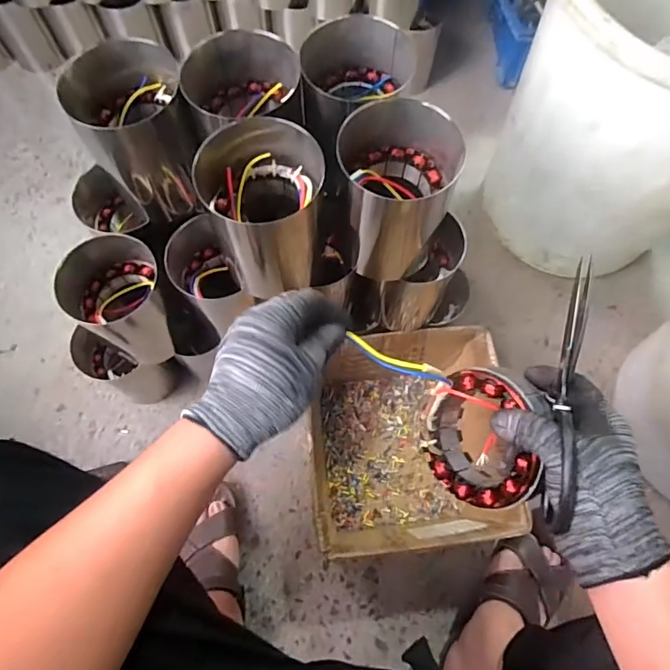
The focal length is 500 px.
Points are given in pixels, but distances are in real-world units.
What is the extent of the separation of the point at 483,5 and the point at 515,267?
2.332 feet

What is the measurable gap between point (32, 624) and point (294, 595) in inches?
21.01

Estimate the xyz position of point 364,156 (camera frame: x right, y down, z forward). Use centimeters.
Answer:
(3.3, -19.7, 54.8)

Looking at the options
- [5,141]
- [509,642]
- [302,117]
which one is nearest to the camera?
[302,117]

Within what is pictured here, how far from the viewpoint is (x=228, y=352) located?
38.2 cm

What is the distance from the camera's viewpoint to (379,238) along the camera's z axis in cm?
57.0

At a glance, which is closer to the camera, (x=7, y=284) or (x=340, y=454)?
(x=340, y=454)

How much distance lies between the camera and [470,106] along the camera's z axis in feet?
3.549

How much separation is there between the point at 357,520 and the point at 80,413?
492mm

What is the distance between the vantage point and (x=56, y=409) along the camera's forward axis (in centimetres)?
81.9

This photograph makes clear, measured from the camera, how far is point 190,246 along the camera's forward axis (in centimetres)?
69.8

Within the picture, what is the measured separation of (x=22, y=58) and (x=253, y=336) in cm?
115.6

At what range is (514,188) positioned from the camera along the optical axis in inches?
33.54

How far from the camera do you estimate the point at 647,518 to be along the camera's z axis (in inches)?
12.94

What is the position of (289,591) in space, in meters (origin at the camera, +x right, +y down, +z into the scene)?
(-0.070, 0.393, 0.762)

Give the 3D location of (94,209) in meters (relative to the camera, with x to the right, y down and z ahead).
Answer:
(-0.329, -0.171, 0.680)

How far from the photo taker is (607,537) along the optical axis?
0.324 metres

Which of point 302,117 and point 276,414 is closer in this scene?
point 276,414

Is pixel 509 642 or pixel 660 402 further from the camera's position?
pixel 660 402

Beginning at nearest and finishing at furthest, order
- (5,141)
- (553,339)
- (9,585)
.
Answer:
1. (9,585)
2. (553,339)
3. (5,141)

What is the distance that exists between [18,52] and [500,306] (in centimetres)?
117.5

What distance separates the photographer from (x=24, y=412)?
797 millimetres

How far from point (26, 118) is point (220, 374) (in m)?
1.104
